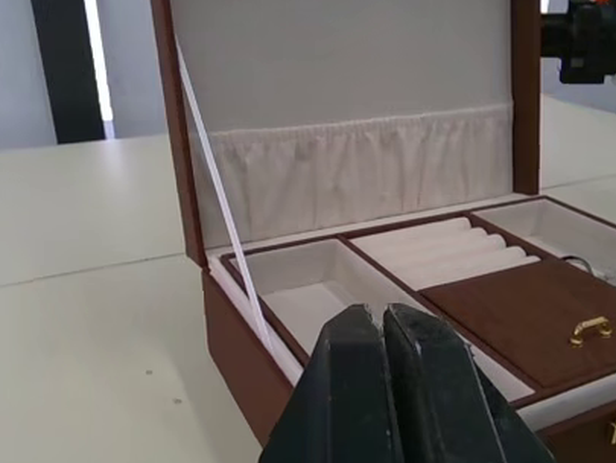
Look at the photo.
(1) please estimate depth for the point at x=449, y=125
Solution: about 14.8 in
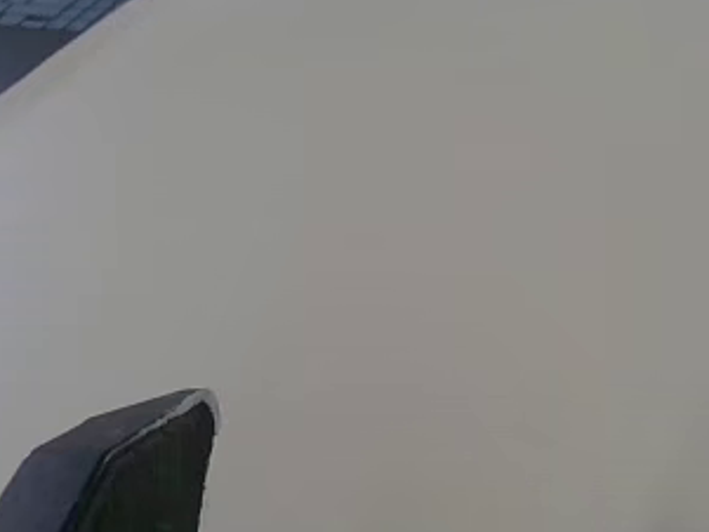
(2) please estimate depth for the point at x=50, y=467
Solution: about 2.9 in
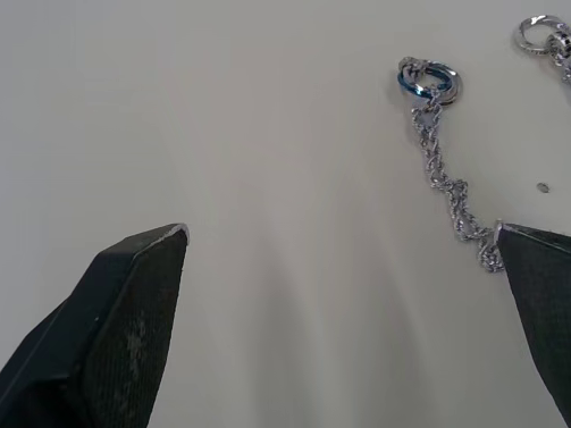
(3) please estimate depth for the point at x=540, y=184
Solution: about 6.0 in
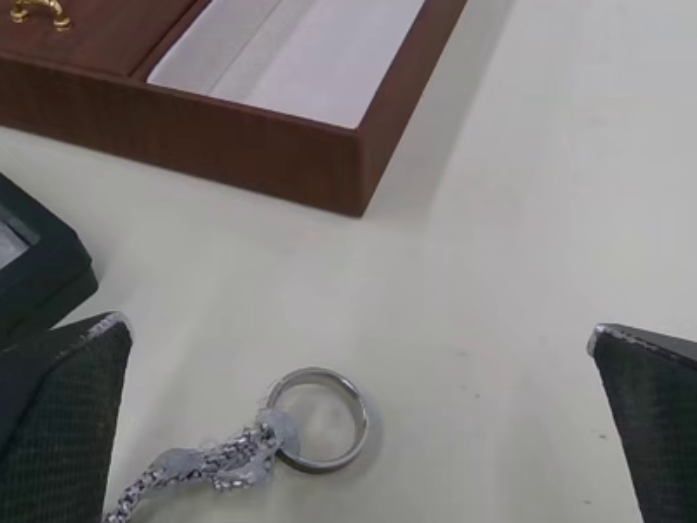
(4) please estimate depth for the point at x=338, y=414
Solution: about 5.4 in
